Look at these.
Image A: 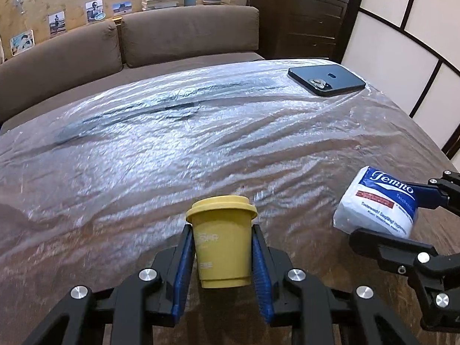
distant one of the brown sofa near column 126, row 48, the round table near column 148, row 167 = The brown sofa.
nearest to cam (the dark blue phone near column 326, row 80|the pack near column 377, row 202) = The pack.
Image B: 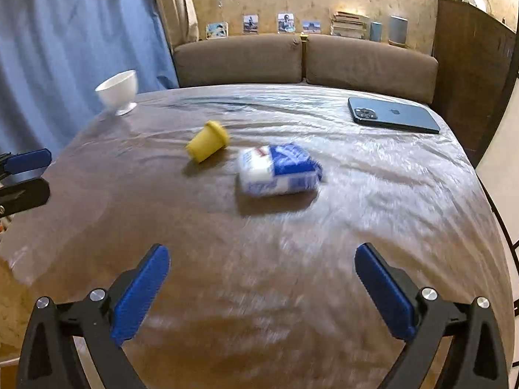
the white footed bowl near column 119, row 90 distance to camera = 0.33 m.
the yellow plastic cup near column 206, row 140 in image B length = 0.05 m.
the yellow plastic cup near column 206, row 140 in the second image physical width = 0.03 m.
